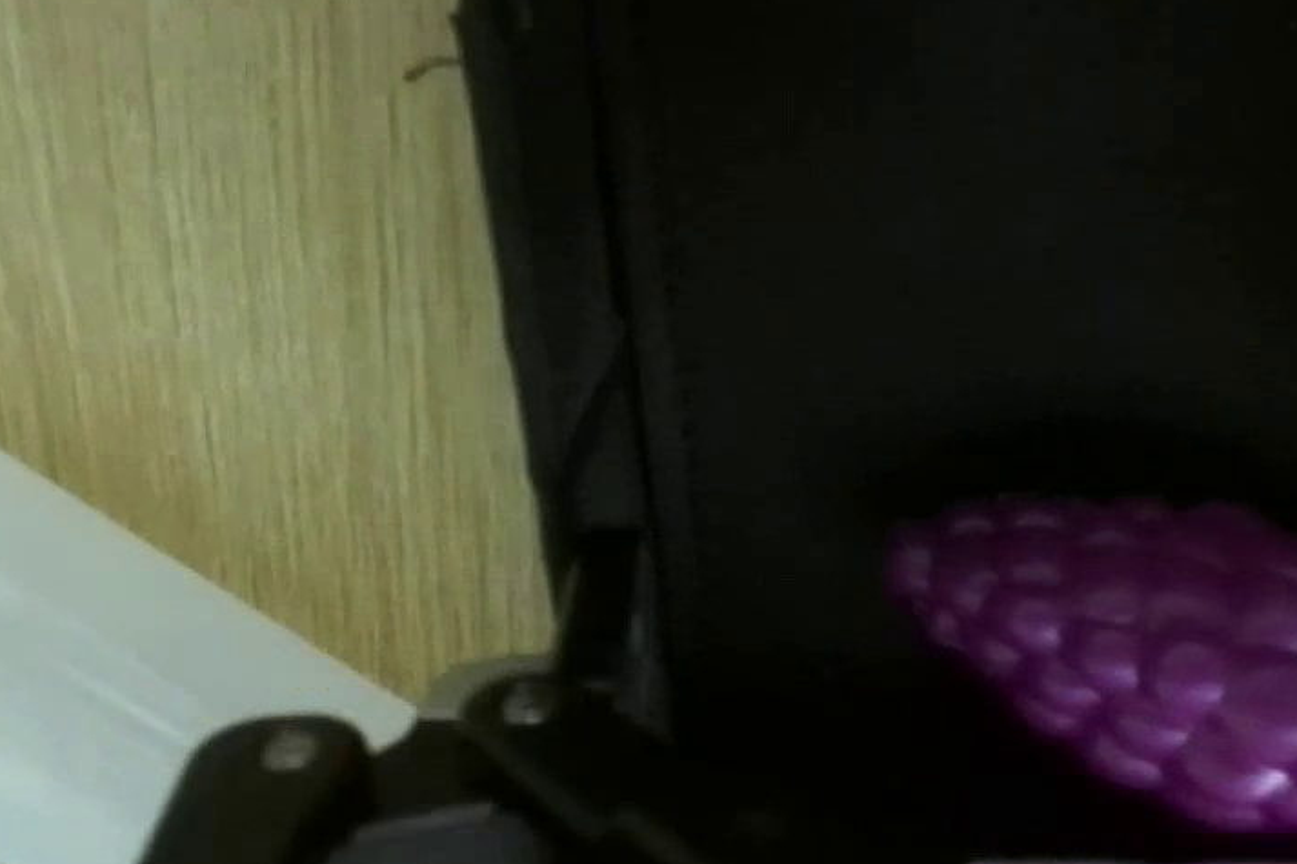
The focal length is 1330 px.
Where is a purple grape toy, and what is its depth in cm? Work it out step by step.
Location: (1134, 608)
Edge pixels: (1146, 501), (1146, 792)
Size in the image = 792 - 501 = 291 px
Actual size ≈ 4.2 cm
Depth = focal length * actual size / size in the image = 1330 * 4.2 / 291 = 19.2 cm
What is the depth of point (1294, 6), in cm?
20.1
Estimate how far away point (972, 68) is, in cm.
20.4
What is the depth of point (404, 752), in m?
0.117
